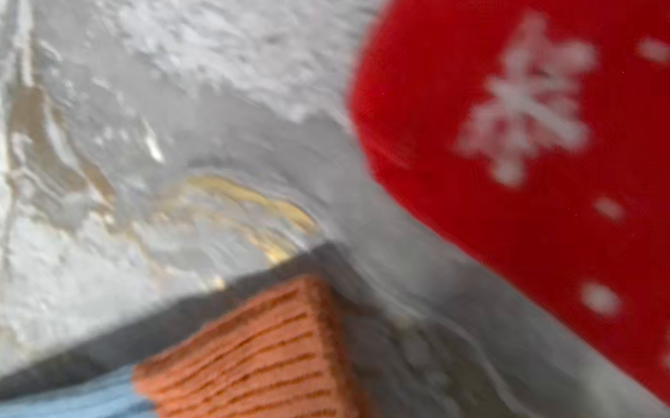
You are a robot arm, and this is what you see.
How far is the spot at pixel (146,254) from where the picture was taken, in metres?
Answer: 0.111 meters.
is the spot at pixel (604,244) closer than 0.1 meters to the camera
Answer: Yes.
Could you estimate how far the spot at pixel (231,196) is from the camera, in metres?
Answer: 0.104 meters.
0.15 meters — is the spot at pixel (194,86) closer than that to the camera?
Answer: Yes.
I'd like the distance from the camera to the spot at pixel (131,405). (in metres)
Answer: 0.116 meters.
